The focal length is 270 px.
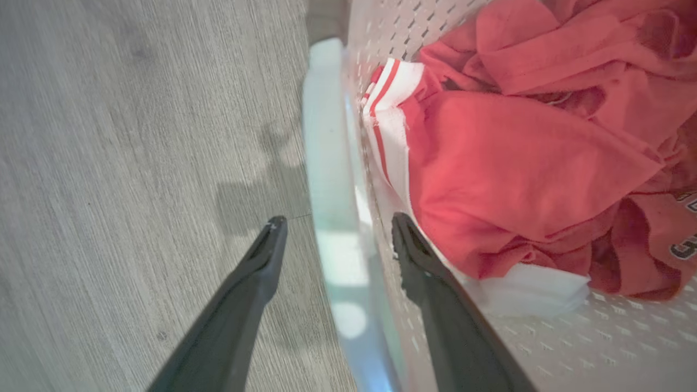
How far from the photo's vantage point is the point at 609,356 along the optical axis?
5.45 inches

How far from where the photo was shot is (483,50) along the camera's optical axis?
0.492 feet

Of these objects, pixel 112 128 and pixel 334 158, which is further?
pixel 112 128

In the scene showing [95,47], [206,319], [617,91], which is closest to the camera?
[206,319]

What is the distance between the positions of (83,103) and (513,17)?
34.7 centimetres

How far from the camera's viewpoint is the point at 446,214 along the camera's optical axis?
0.17 meters

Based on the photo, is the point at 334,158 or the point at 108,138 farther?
the point at 108,138

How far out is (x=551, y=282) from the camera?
165 mm

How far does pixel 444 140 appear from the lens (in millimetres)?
160

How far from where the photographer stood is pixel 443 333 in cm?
6.4

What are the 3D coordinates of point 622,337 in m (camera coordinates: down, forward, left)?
(0.087, 0.145, -0.160)

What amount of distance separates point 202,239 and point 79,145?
0.14 meters

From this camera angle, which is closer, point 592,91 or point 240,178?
point 592,91

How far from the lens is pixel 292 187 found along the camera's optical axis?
23.6 cm

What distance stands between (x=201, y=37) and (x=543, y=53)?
25.2cm

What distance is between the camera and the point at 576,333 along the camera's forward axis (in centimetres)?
15.3

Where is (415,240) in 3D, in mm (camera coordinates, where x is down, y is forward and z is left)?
(17, 87, -22)

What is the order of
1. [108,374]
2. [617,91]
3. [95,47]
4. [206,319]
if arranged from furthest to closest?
1. [108,374]
2. [95,47]
3. [617,91]
4. [206,319]

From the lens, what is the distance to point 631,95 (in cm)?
14.7

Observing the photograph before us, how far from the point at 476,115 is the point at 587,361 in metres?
0.15

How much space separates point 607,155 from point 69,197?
0.42 m

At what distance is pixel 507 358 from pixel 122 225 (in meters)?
0.30

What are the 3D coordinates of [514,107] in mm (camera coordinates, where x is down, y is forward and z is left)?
(-48, 155, -98)
